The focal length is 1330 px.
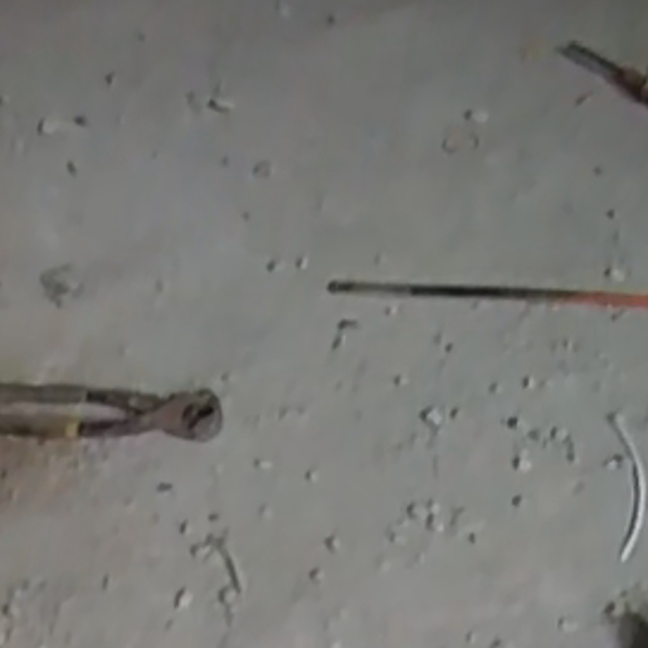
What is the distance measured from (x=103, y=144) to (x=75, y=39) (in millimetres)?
154

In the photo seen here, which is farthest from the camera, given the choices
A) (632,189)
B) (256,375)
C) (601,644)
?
(632,189)

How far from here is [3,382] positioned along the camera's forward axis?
0.91 m

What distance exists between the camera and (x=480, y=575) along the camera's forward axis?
0.78 meters

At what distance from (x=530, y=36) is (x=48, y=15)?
0.44m

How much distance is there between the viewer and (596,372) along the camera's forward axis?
34.91 inches

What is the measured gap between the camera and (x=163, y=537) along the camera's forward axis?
0.82 m

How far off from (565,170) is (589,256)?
0.297ft

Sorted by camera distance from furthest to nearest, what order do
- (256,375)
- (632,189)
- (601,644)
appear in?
(632,189) > (256,375) > (601,644)

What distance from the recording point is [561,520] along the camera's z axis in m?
0.81

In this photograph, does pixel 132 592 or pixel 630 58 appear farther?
pixel 630 58

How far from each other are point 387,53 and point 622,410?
43.4cm

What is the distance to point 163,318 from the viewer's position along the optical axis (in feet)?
3.09

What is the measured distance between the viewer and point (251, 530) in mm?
818

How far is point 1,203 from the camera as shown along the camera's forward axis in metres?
1.04

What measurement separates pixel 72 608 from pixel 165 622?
5.8 cm

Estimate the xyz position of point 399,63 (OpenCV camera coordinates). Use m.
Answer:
(0.064, -0.223, 1.136)

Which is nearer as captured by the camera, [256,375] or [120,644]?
[120,644]

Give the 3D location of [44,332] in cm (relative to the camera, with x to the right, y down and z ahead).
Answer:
(-19.5, 0.6, 94.0)

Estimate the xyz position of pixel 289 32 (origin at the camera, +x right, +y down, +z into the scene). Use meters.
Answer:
(-0.030, -0.259, 1.184)

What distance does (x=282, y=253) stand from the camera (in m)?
0.99

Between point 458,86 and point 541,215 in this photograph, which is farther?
point 458,86

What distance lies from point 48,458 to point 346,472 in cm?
19.4
